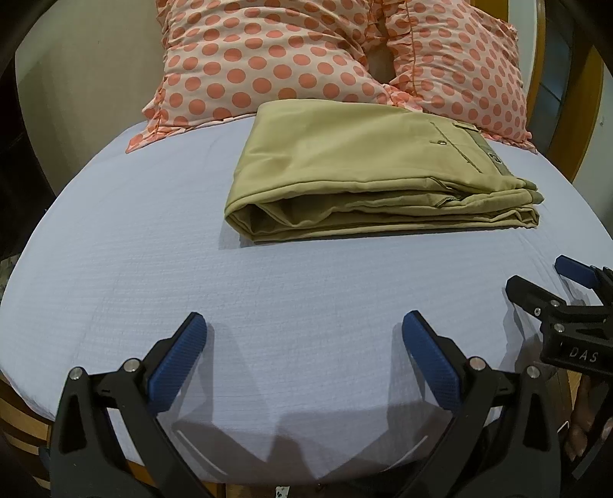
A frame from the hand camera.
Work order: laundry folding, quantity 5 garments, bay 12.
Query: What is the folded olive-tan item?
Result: Folded khaki pants
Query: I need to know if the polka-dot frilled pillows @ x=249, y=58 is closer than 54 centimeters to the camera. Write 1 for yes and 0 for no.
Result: 1
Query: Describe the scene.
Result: A folded khaki garment lies on a pale sheet, with two spotted pillows behind it. Black gripper jaws with blue pads reach in from the bottom edge, and another gripper and part of a hand are visible at the right.
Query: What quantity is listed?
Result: 5 garments
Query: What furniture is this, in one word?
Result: Bed
